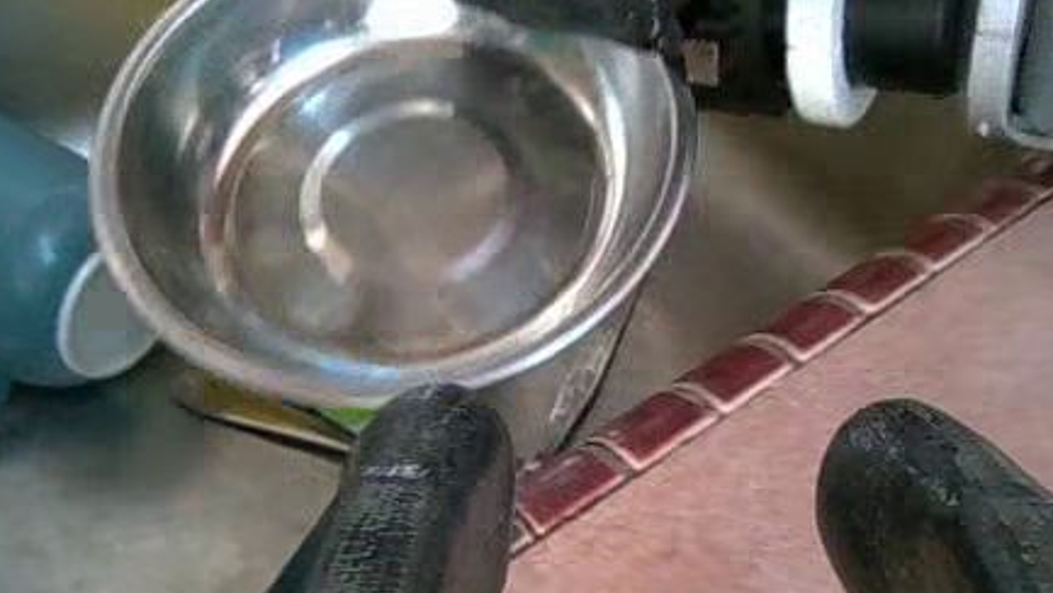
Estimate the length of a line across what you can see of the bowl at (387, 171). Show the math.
True size ≈ 14.2 cm
Opposite edges: (136, 48), (634, 293)
Apparent size = √((634 − 136)² + (293 − 48)²) = 555 px
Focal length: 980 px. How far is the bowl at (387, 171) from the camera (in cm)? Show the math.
Depth = focal length × true size / apparent size = 980 × 14.2 / 555 = 25.1 cm
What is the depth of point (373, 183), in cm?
27.2
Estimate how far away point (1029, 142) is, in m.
0.222
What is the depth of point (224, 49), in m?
0.266
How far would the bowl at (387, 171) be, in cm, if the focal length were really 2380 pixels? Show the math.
Depth = focal length × true size / apparent size = 2380 × 14.2 / 555 = 60.9 cm
